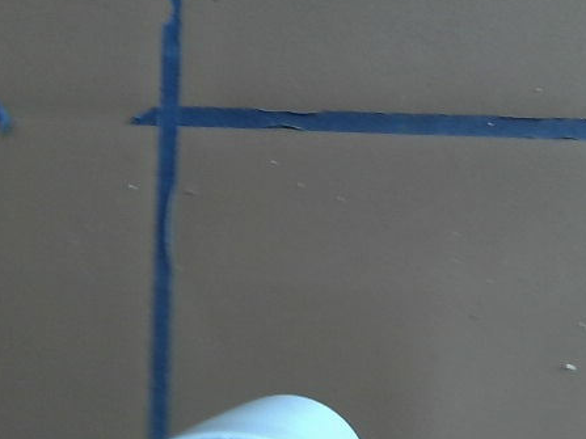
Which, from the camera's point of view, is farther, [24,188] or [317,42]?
[24,188]

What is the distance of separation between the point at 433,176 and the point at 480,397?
108mm

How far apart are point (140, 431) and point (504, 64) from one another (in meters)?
0.25

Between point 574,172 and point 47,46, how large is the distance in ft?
0.87

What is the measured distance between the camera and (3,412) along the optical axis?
31.5cm

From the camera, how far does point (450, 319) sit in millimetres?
284

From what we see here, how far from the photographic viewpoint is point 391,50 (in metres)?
0.29

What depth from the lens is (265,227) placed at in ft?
0.97

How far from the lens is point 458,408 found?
0.929 ft

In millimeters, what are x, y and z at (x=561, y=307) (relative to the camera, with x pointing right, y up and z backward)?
(126, -41, -277)

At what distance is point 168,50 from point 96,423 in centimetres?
18.9

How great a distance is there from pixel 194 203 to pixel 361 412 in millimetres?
130

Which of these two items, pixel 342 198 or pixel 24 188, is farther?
pixel 24 188

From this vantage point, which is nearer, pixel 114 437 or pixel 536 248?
pixel 536 248

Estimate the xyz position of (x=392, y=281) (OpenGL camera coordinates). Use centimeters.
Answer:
(4.8, -3.0, -28.8)

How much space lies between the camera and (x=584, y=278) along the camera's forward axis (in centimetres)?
27.6

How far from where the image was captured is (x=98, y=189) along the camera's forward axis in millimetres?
309

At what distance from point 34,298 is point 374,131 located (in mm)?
189

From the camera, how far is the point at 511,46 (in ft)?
0.92

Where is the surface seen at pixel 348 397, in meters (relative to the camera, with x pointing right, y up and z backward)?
(0.027, -0.086, -0.291)

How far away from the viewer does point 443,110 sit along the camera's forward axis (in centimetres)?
28.5
